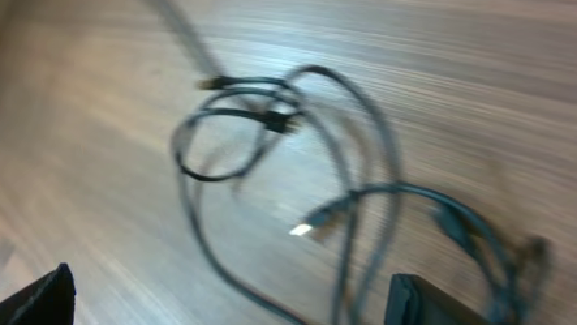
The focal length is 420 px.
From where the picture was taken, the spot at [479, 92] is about 314 mm away.
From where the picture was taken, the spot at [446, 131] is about 321 mm away.
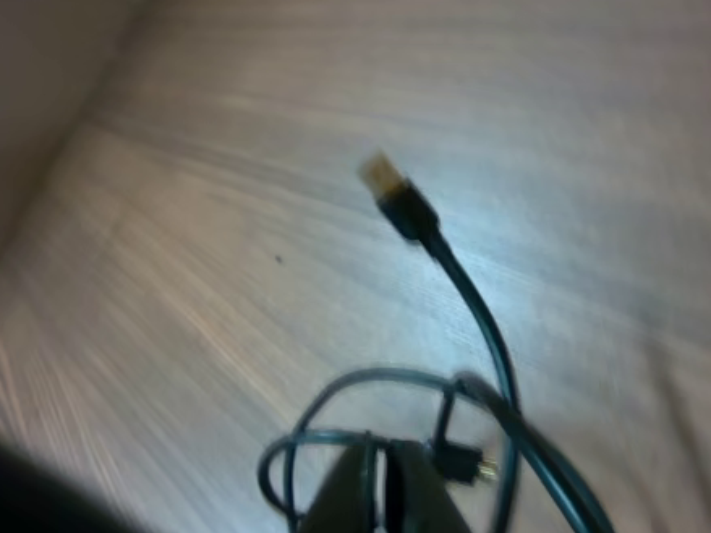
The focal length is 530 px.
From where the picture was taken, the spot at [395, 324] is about 305 mm away.
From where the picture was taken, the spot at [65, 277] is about 583 mm away.
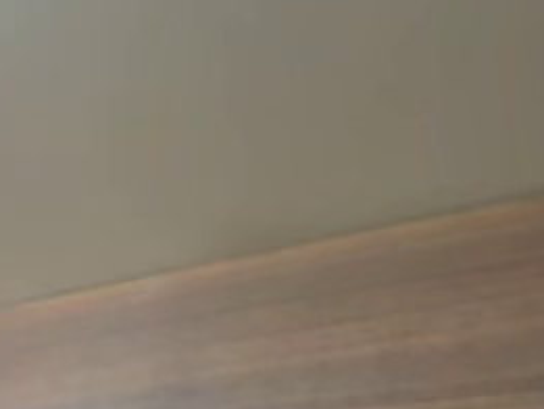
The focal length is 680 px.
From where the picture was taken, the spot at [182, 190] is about 699 mm away.
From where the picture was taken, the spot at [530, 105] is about 580 mm away.
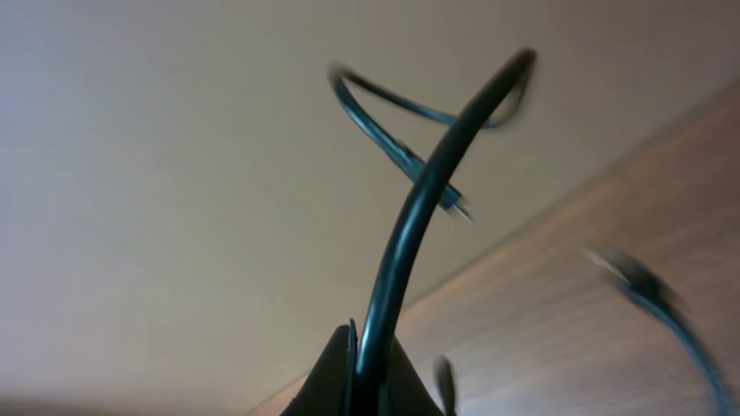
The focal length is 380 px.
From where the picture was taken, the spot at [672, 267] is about 337 mm away.
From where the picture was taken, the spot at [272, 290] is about 575 mm away.
